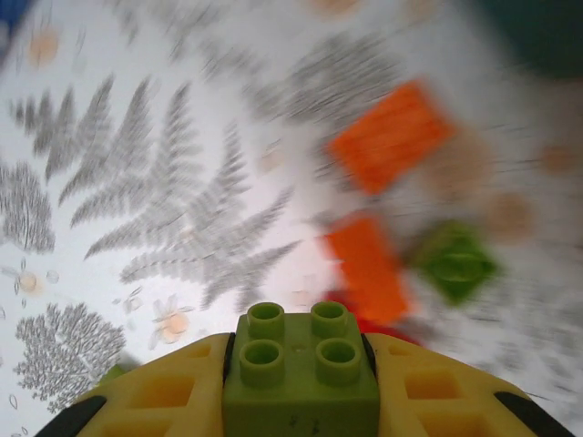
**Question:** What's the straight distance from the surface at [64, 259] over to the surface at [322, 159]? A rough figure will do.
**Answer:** approximately 6 in

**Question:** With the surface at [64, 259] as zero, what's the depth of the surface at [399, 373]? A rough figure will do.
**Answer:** approximately -5 in

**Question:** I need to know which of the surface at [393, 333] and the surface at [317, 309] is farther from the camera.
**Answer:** the surface at [393, 333]

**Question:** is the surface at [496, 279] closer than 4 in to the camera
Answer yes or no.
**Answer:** no

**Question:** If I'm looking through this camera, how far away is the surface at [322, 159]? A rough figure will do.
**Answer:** approximately 7 in

